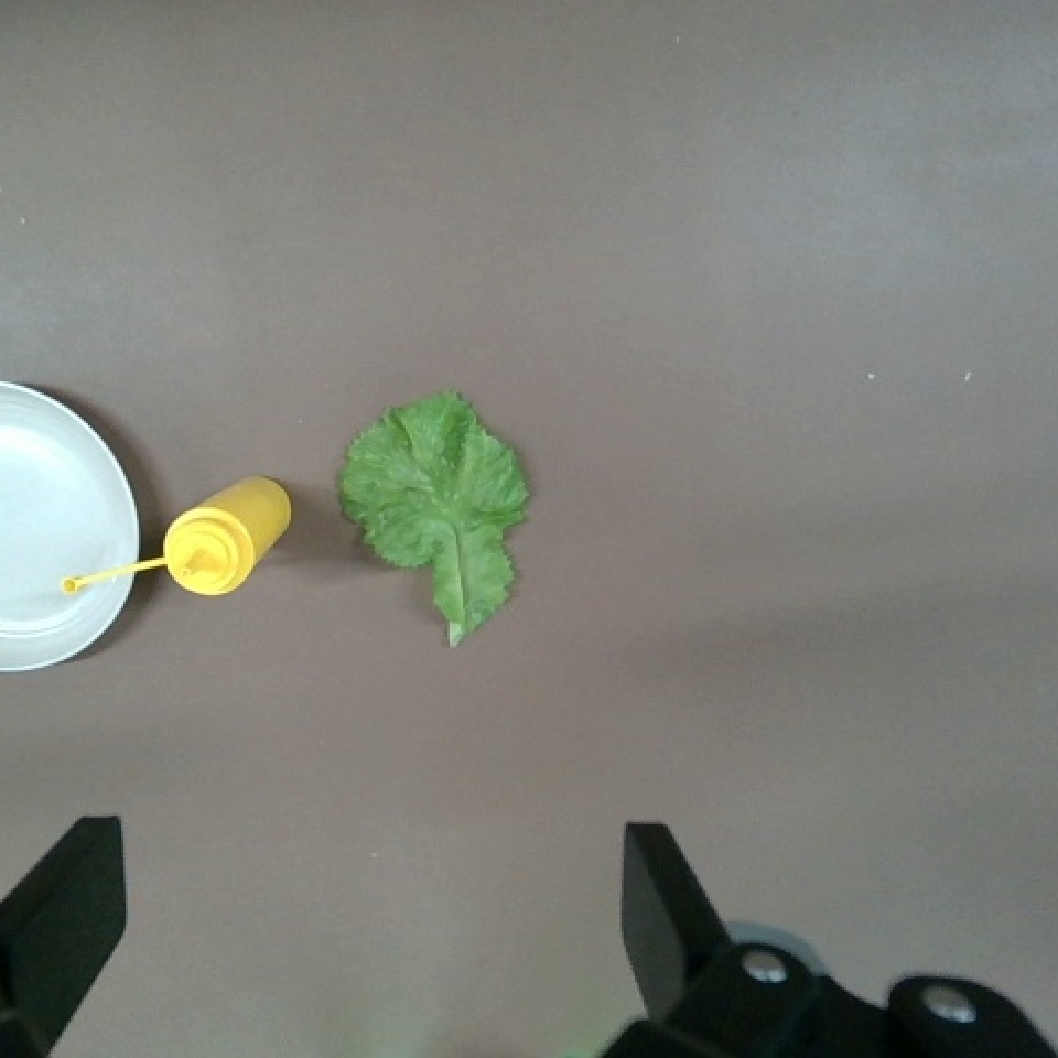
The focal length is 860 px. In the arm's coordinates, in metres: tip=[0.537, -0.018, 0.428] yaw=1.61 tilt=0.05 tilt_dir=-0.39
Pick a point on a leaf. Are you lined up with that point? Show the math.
Leaf: pixel (435, 490)
Going straight down, the gripper lands at: (426, 526)
Gap right in the picture ≈ 0.006 m
Gap up in the picture ≈ 0.024 m
Picture right, in the arm's axes = (cos(yaw), sin(yaw)) = (cos(1.61), sin(1.61)) = (-0.039, 0.999)
Picture up, in the arm's axes = (-sin(yaw), cos(yaw)) = (-0.999, -0.039)
Move = gap right × picture right + gap up × picture up = 0.006 × (-0.039, 0.999) + 0.024 × (-0.999, -0.039) = (-0.024, 0.005) m
Target = tip + move = (0.537, -0.018) + (-0.024, 0.005) = (0.513, -0.013) m
Length of the move = √((-0.024)² + 0.005²) = 0.025 m
Lined up (within 0.02 m)? 0.025 ≥ 0.02, so no
